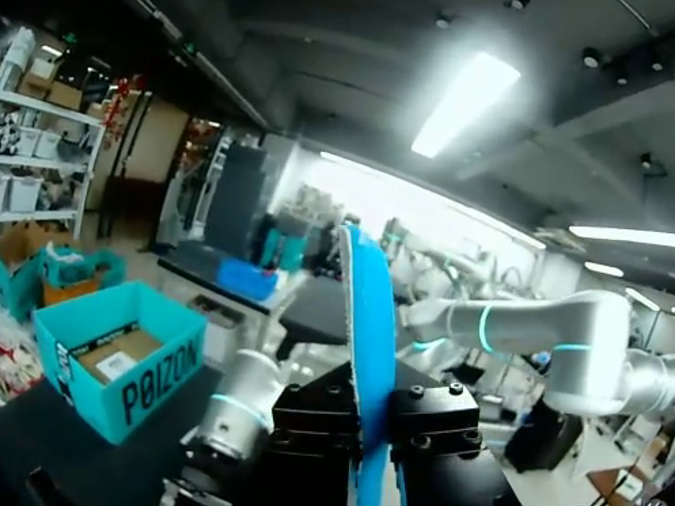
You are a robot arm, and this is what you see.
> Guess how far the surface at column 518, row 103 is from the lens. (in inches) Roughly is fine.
Somewhere near 80 in.
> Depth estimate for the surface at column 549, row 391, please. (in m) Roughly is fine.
I'd estimate 0.29 m.
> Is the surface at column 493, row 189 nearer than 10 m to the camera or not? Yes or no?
yes
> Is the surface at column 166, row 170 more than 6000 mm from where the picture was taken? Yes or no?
no
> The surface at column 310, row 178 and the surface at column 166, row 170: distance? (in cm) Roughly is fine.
About 254 cm apart.
